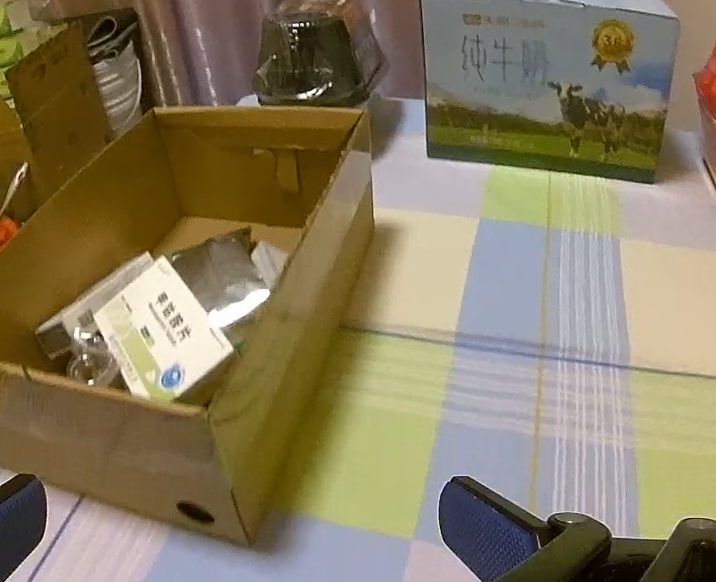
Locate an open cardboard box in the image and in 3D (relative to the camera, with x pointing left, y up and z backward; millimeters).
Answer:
(117, 441), at (124, -78, -288)

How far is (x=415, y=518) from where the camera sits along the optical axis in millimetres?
350

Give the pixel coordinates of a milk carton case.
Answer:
(547, 75)

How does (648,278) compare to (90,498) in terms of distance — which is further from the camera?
(648,278)

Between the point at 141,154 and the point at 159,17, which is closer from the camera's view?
the point at 141,154

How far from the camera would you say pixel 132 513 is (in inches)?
13.70

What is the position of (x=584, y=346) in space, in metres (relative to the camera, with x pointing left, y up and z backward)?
(-0.184, -0.041, -0.458)

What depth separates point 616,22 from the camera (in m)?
0.53

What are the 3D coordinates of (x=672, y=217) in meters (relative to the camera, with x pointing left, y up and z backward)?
(-0.347, 0.083, -0.588)

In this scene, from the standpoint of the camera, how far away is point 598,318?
18.91 inches

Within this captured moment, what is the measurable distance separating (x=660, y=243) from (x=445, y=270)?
235mm

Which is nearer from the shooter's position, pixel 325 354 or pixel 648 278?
pixel 325 354

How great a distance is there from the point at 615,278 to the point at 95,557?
47.9 centimetres

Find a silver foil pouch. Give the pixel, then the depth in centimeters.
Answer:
[217, 272], 44.1 centimeters

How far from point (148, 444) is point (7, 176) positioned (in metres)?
1.09

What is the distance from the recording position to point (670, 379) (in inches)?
16.81

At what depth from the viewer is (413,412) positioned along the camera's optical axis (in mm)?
416

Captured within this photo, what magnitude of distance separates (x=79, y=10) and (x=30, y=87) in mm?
768

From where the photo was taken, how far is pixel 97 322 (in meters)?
0.41

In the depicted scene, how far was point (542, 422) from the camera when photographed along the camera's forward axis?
15.94 inches
